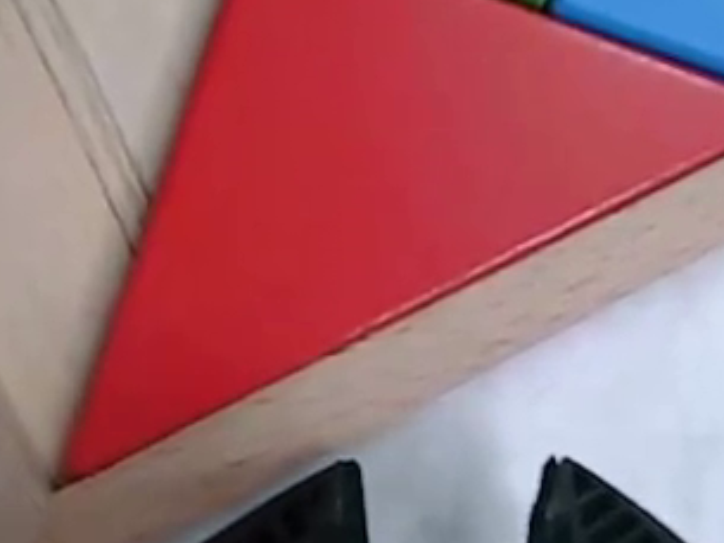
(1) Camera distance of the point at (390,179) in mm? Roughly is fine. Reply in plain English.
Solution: Depth: 120mm.
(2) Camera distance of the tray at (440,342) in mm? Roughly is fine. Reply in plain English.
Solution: About 120mm.
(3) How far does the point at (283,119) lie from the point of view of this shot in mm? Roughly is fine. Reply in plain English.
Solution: About 120mm from the camera.
